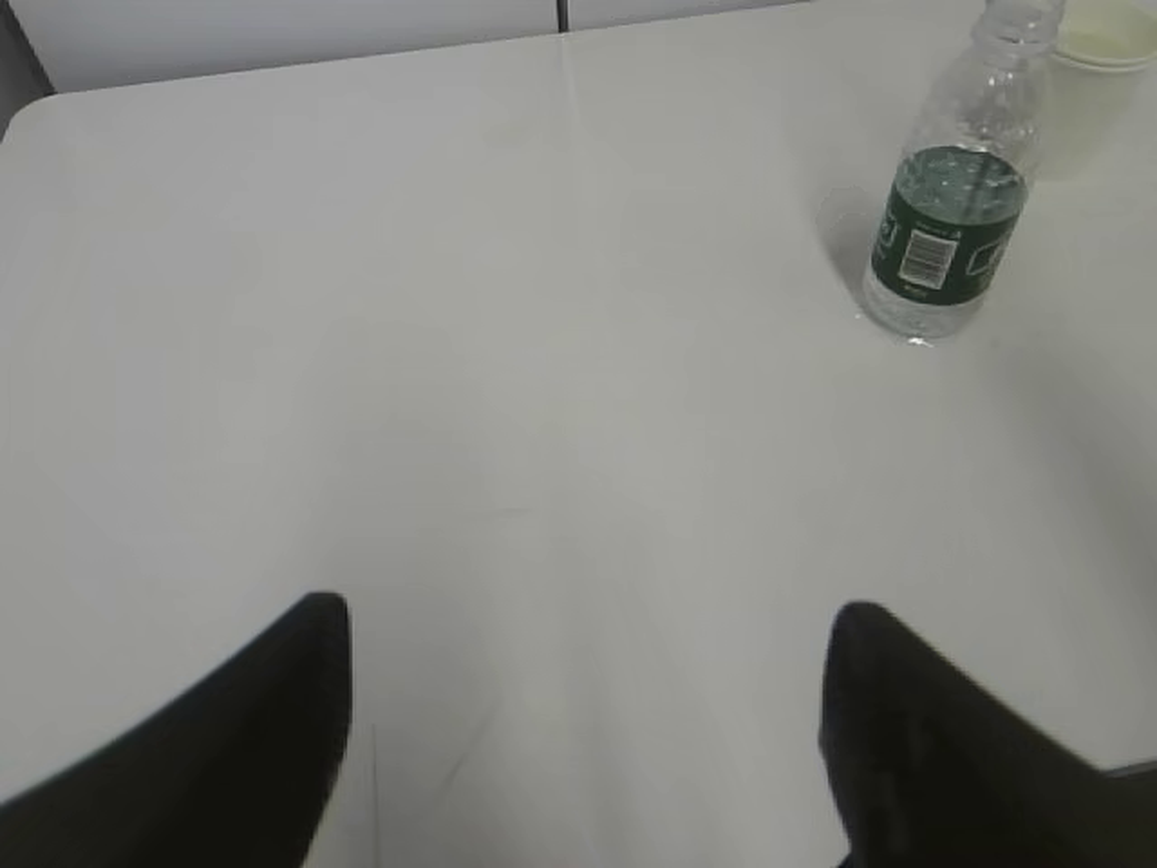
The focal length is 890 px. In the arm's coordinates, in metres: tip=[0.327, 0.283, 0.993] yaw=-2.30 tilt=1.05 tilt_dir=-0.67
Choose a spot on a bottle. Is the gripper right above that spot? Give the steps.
Bottle: at (953, 190)
Where the gripper would land: below the image
Gap right in the image ≈ 0.153 m
Gap up in the image ≈ 0.285 m
Image right, in the arm's axes = (cos(yaw), sin(yaw)) = (cos(-2.30), sin(-2.30)) = (-0.666, -0.746)
Image up, in the arm's axes = (-sin(yaw), cos(yaw)) = (0.746, -0.666)
Move = gap right × image right + gap up × image up = 0.153 × (-0.666, -0.746) + 0.285 × (0.746, -0.666) = (0.111, -0.304) m
Goal = tip + move = (0.327, 0.283) + (0.111, -0.304) = (0.438, -0.021) m
Distance to move = √(0.111² + (-0.304)²) = 0.324 m
Lined up (within 0.02 m)? 0.324 ≥ 0.02, so no
